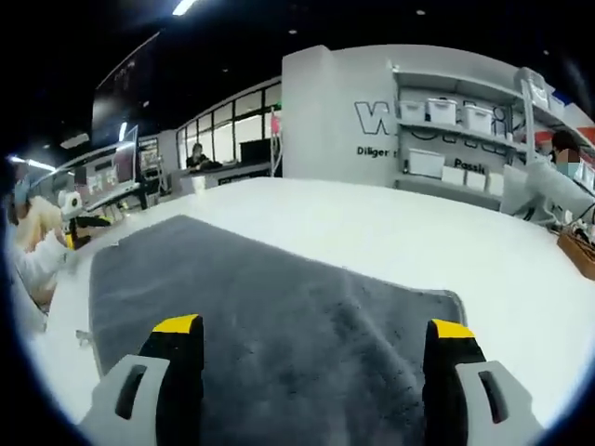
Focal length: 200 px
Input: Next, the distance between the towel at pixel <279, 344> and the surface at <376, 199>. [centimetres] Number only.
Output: 60
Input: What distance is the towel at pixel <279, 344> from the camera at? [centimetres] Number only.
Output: 15
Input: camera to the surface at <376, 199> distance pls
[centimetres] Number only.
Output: 64
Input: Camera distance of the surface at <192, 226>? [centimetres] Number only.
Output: 44
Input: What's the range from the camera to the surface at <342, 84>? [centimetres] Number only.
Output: 209
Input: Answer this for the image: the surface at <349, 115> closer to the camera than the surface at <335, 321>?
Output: no
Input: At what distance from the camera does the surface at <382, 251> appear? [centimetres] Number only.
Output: 31
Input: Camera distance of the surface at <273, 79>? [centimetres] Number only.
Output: 304
